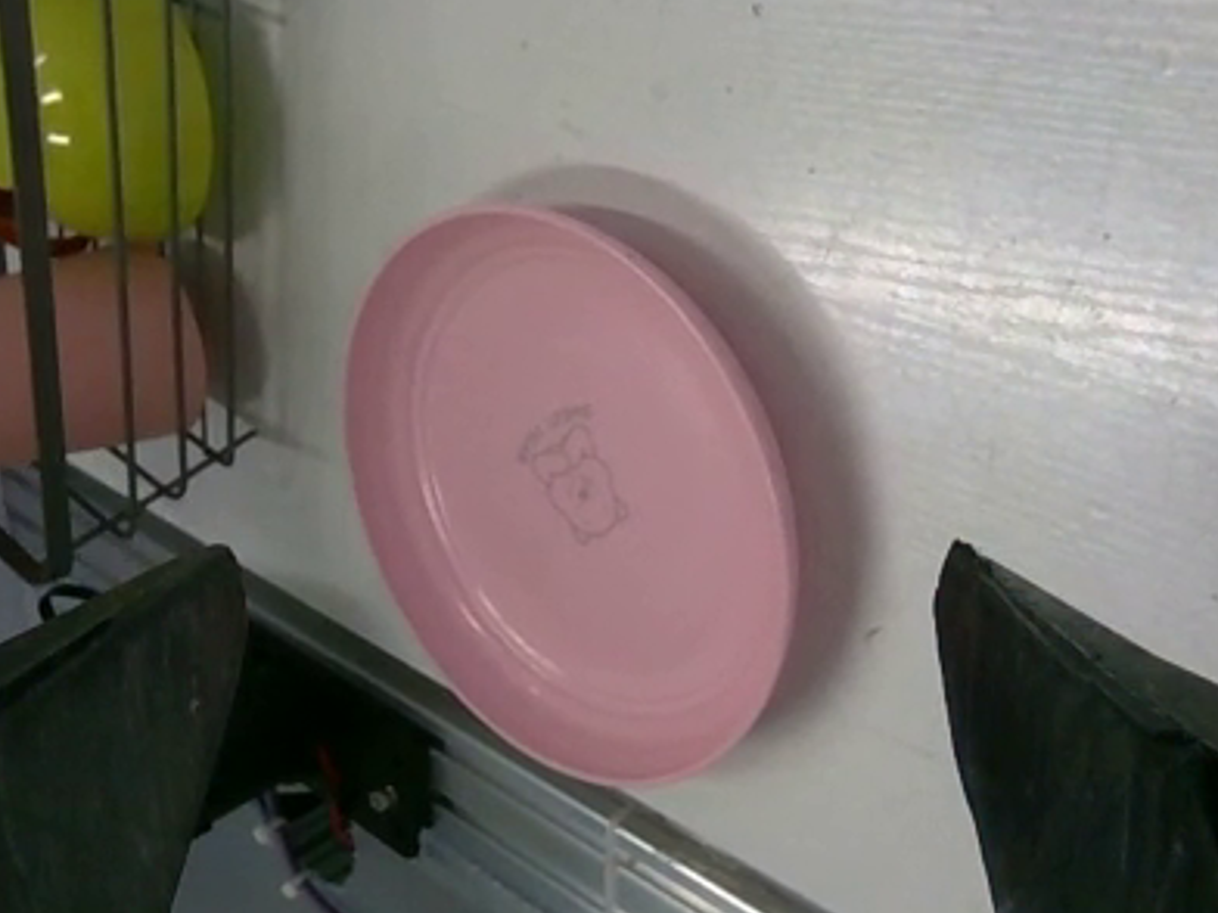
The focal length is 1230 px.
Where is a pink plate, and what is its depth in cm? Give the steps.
Pixel: (573, 489)
Opposite edges: (437, 221), (708, 763)
Size in the image = √((708 − 437)² + (763 − 221)²) = 606 px
Actual size ≈ 19.5 cm
Depth = focal length × actual size / size in the image = 1230 × 19.5 / 606 = 39.6 cm
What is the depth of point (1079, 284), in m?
0.290
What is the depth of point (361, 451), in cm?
45.9
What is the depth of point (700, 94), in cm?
34.5
